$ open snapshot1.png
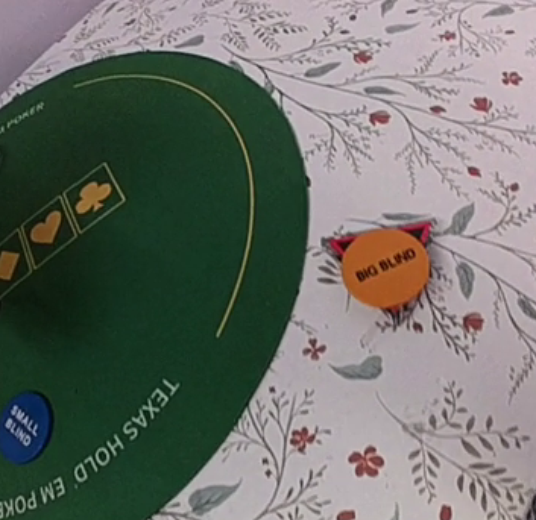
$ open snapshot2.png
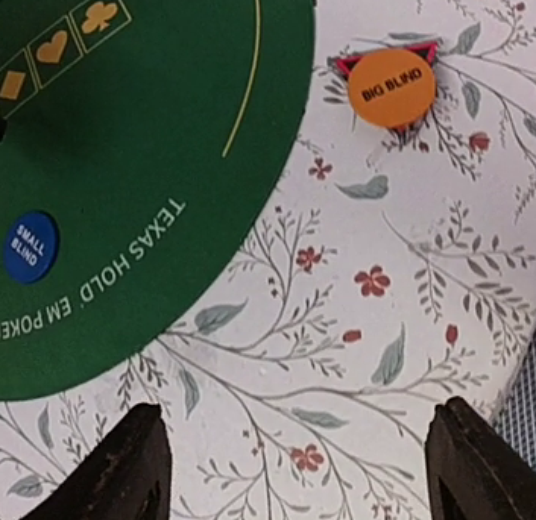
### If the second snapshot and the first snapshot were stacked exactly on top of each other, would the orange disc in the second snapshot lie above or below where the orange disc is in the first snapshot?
above

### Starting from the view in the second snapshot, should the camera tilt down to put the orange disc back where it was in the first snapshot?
no

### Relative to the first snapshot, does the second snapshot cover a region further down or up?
down

